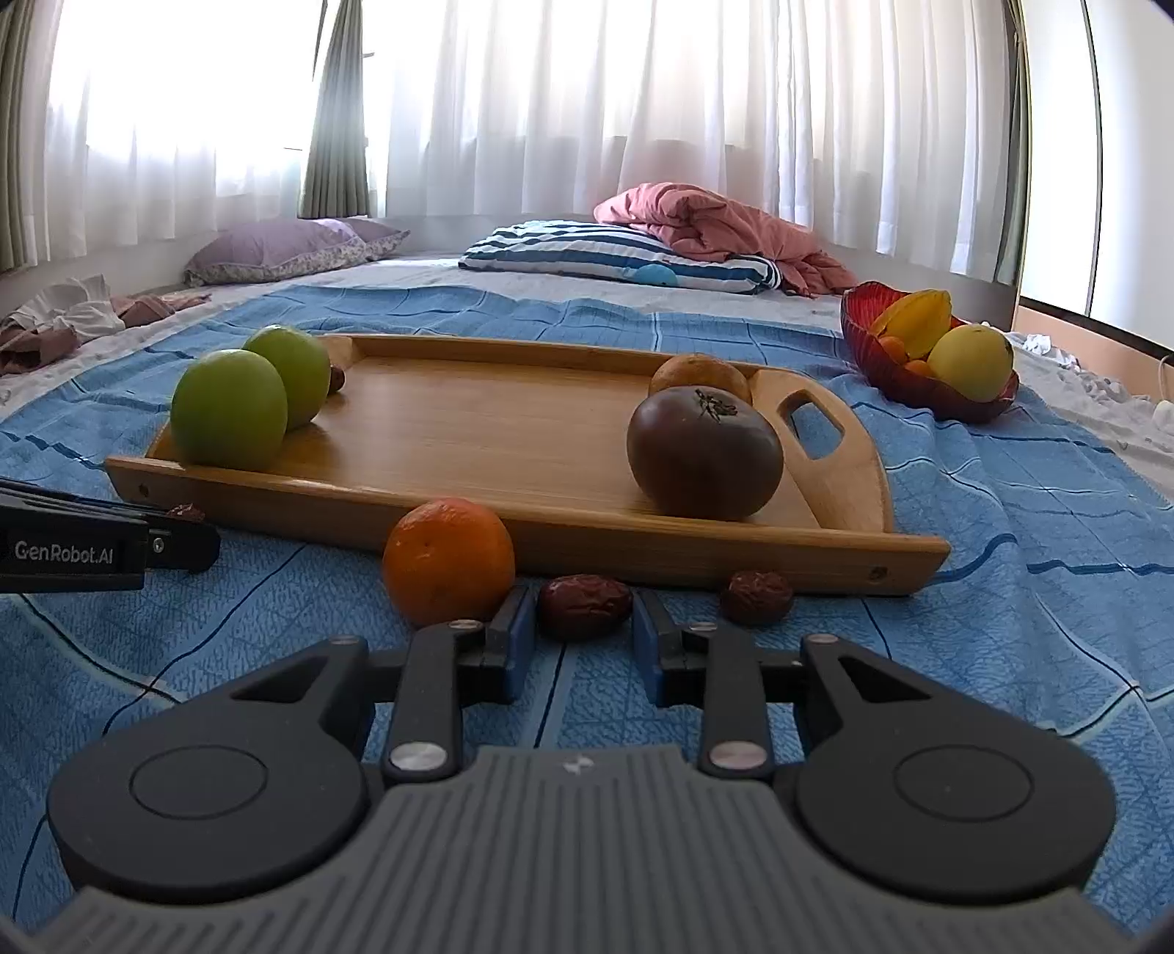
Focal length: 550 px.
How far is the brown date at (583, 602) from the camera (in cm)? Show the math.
Actual span ≈ 1.9 cm
Edges: (580, 574), (589, 640)
Apparent span = √((589 − 580)² + (640 − 574)²) = 67 px
Depth = focal length × actual span / apparent span = 550 × 1.9 / 67 = 15.6 cm
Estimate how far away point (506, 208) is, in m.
1.604
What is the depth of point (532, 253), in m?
1.140
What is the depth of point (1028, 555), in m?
0.208
